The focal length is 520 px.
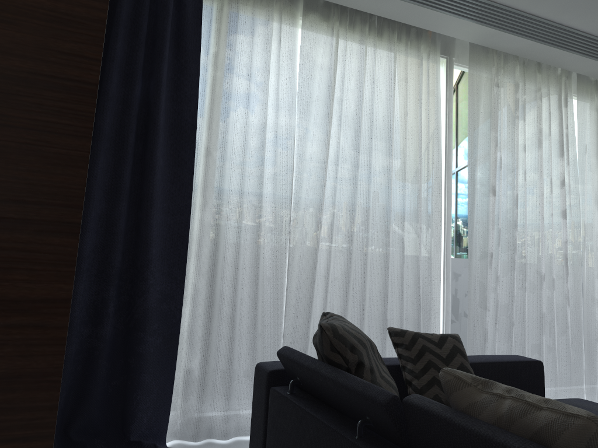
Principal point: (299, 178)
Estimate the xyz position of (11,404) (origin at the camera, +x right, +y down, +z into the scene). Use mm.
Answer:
(-503, 397, 903)

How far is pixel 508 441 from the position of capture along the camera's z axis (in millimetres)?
1126

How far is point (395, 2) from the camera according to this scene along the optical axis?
3.15m

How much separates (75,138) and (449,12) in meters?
2.79

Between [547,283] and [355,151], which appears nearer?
[355,151]

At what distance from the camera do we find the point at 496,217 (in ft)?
11.9

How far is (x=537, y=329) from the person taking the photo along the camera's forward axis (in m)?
3.64

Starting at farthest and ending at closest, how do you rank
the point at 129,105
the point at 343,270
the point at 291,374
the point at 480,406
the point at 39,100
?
the point at 343,270, the point at 129,105, the point at 291,374, the point at 480,406, the point at 39,100

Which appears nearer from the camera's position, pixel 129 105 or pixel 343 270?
pixel 129 105

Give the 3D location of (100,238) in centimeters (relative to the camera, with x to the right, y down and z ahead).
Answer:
(-97, 30, 252)

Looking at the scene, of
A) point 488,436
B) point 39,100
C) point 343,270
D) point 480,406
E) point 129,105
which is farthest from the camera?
point 343,270

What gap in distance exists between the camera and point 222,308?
2.82m

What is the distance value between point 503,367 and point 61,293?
8.05ft

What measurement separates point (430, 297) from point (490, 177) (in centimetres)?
94

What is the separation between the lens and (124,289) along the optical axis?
2.59m

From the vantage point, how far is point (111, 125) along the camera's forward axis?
102 inches

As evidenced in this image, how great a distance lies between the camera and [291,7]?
3186mm

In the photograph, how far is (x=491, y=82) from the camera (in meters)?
3.71

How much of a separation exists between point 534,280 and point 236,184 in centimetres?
230

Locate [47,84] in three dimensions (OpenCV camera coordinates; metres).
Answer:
(-0.48, -0.18, 0.99)

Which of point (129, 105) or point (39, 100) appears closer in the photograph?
point (39, 100)

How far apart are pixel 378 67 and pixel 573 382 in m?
2.66

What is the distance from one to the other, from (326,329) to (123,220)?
1.24m
